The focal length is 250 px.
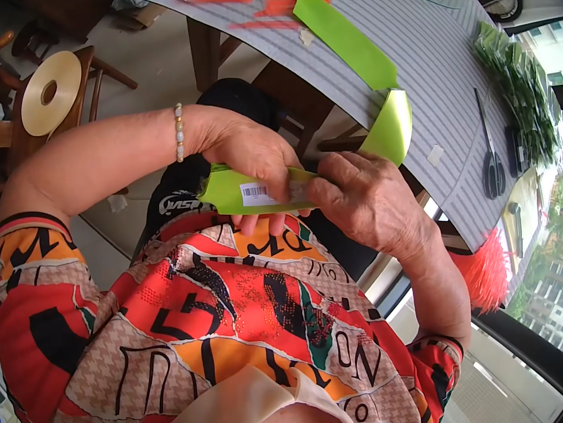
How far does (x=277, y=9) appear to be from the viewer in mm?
246

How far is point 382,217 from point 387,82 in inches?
8.18

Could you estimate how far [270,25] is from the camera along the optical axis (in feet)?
0.828

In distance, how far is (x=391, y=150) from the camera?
0.987 feet

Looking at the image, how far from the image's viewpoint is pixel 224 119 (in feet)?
0.661

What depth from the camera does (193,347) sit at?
0.471 ft

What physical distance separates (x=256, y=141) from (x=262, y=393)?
0.639ft

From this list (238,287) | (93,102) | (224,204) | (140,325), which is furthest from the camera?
(93,102)

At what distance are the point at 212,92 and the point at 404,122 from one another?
1.121 feet

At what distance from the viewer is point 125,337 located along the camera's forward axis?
4.81 inches

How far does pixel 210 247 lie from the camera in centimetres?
25.0

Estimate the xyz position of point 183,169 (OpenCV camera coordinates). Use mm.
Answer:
(-172, -74, 404)

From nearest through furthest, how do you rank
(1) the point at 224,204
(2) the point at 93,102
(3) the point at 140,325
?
(3) the point at 140,325 → (1) the point at 224,204 → (2) the point at 93,102

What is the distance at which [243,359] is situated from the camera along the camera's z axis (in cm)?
16.1

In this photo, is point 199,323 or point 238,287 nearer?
point 199,323

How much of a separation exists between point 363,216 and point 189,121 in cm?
16.6

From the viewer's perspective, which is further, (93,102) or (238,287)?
(93,102)

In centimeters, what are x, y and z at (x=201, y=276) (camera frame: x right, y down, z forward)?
(-6.8, 5.6, 19.8)

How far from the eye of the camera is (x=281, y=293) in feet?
0.787

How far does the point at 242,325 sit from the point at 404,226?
167 mm

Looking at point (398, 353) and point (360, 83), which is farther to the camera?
point (360, 83)

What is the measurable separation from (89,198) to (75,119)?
22.57 inches

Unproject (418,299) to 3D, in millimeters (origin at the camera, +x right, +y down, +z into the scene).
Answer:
(174, 107, 257)
